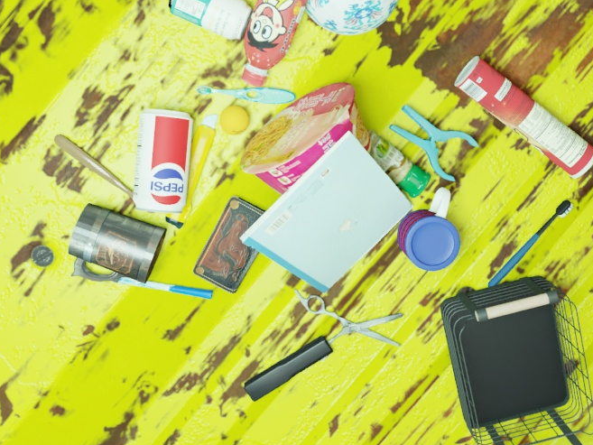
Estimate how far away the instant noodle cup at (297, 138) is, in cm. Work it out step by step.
Edge pixels: (241, 169), (357, 109)
Actual size ≈ 17.0 cm
Size in the image = √((357 - 241)² + (169 - 109)²) = 131 px
Focal length ≈ 830 px
Depth = focal length · actual size / size in the image = 830 · 17.0 / 131 = 107.7 cm
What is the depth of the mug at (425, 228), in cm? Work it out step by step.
Edge pixels: (438, 188), (438, 270)
Actual size ≈ 11.4 cm
Size in the image = 270 - 188 = 82 px
Depth = focal length · actual size / size in the image = 830 · 11.4 / 82 = 115.4 cm
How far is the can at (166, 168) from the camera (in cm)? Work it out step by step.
Edge pixels: (167, 110), (157, 212)
Actual size ≈ 13.6 cm
Size in the image = √((167 - 157)² + (212 - 110)²) = 102 px
Depth = focal length · actual size / size in the image = 830 · 13.6 / 102 = 110.7 cm
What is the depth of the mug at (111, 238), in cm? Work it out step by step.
Edge pixels: (73, 229), (156, 257)
Actual size ≈ 11.7 cm
Size in the image = √((156 - 73)² + (257 - 229)²) = 88 px
Depth = focal length · actual size / size in the image = 830 · 11.7 / 88 = 110.4 cm
